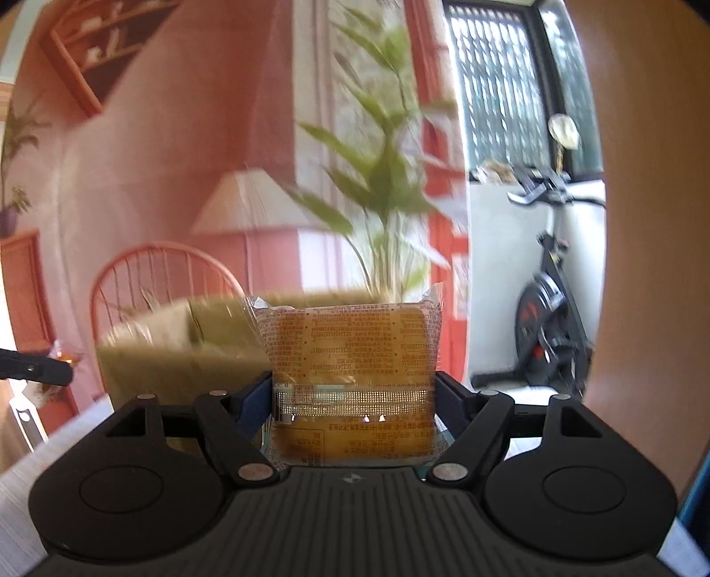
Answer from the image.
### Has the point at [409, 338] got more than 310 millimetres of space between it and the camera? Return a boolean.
False

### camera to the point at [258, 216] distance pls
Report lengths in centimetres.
Its depth is about 63.2 centimetres.

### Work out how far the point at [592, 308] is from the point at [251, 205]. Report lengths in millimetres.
~1428 millimetres

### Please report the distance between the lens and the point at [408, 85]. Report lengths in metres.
0.634 metres or so.

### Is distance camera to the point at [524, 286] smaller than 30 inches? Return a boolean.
False

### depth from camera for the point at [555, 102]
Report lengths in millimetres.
Close to 1426 millimetres.

